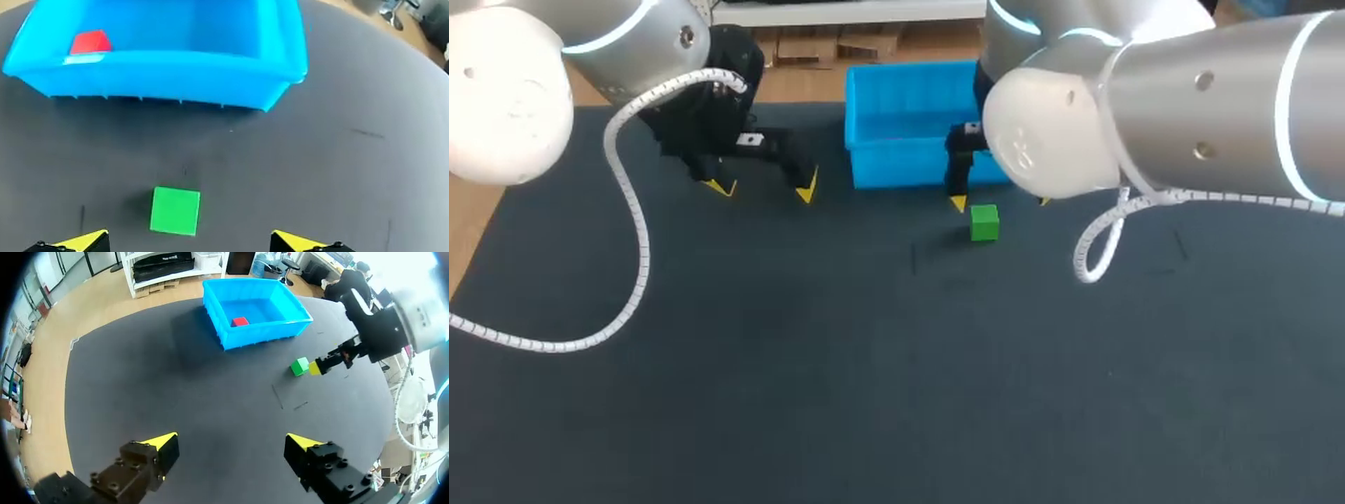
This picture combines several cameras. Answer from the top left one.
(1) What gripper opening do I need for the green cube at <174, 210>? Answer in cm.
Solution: 3.1 centimetres
